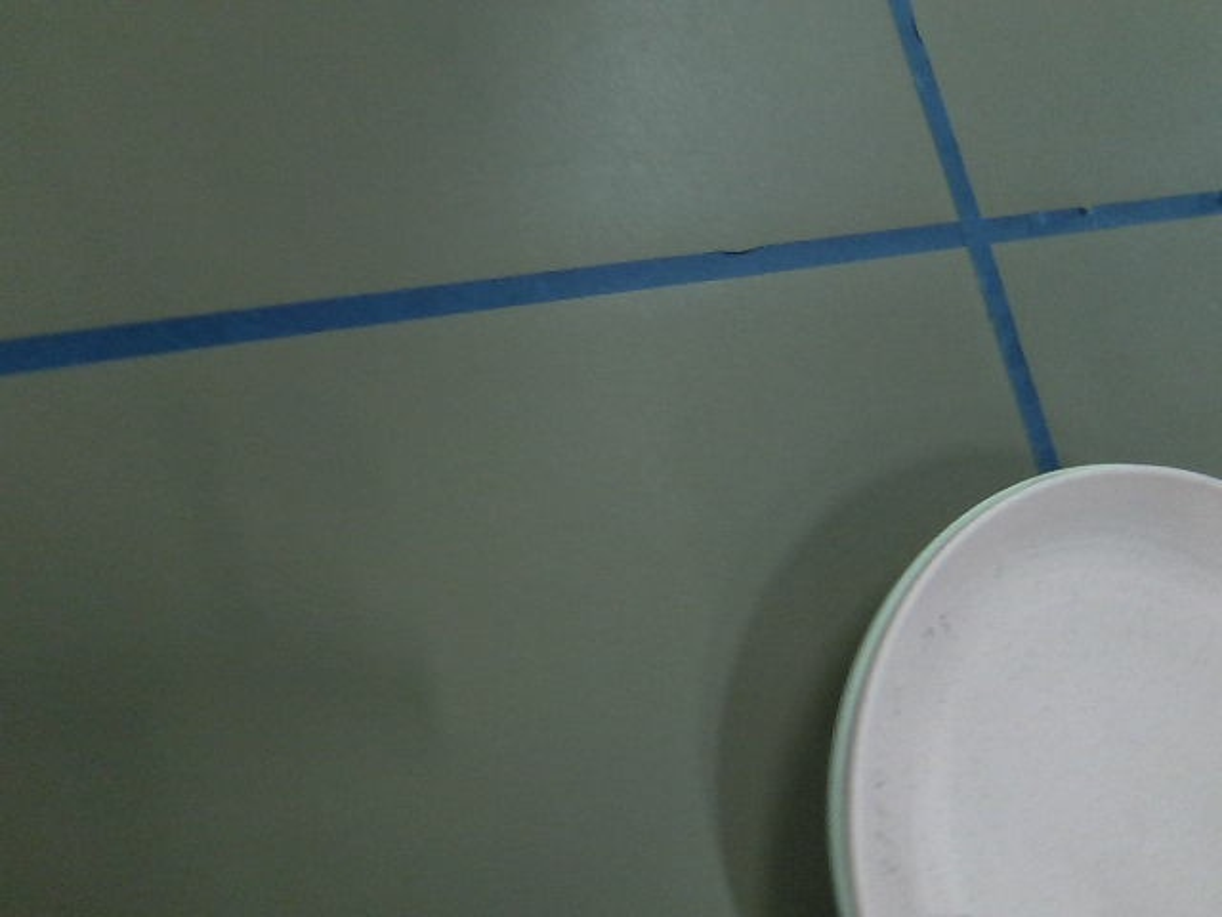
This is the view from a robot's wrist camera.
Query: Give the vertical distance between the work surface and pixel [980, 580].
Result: 1.9 cm.
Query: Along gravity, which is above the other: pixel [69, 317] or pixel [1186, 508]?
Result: Pixel [1186, 508].
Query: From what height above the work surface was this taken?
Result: 26.8 cm.
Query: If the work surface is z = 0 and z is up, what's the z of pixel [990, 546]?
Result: 2.5 cm.
